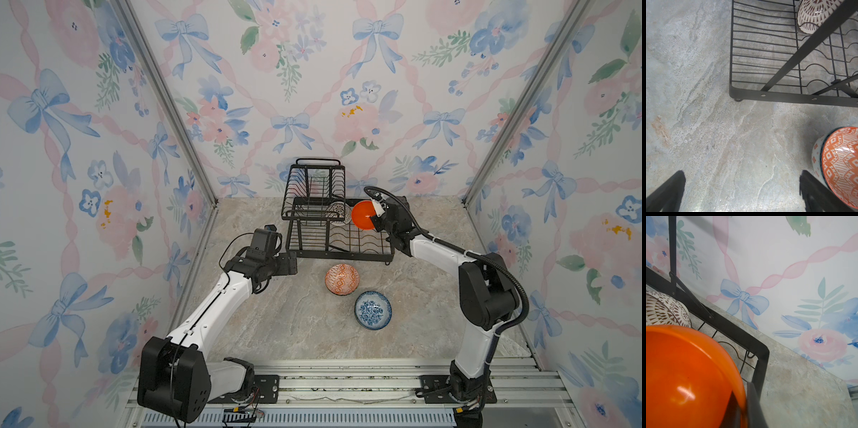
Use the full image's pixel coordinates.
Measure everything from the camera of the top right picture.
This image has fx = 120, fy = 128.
the orange-and-white geometric bowl at [856, 167] forward distance from tips along the approach axis - 0.091 m
hand lateral shift for the orange-and-white geometric bowl at [856, 167] - right: 0.217 m
